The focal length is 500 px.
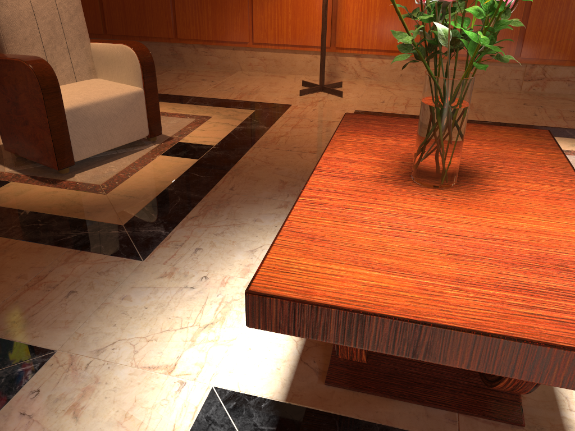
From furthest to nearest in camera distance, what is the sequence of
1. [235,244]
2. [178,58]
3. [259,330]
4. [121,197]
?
[178,58] > [121,197] > [235,244] > [259,330]

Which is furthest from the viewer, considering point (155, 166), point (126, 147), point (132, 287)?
point (126, 147)

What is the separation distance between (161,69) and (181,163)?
2.56 meters

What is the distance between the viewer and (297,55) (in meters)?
4.79

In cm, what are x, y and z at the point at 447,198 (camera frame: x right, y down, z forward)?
(40, 1, 125)

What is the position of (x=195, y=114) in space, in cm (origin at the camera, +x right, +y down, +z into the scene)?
(-68, -60, 367)

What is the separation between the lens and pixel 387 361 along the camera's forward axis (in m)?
1.43

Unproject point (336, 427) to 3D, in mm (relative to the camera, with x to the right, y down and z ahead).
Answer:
(124, 590, 1266)

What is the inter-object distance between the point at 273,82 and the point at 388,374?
357 centimetres

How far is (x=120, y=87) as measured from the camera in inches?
113

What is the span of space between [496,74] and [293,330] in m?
4.17

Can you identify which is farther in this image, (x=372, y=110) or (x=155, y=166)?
(x=372, y=110)

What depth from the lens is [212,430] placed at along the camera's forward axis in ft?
4.11

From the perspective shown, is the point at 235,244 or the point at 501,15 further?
the point at 235,244

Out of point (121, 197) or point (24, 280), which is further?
point (121, 197)

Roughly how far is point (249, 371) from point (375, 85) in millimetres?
3556

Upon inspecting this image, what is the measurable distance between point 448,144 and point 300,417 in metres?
0.80

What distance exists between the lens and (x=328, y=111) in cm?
376

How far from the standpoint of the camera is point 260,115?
12.0ft

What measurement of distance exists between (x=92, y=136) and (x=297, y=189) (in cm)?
116

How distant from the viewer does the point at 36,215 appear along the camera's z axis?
88.8 inches

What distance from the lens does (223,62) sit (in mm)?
5018

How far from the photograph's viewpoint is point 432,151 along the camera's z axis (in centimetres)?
125
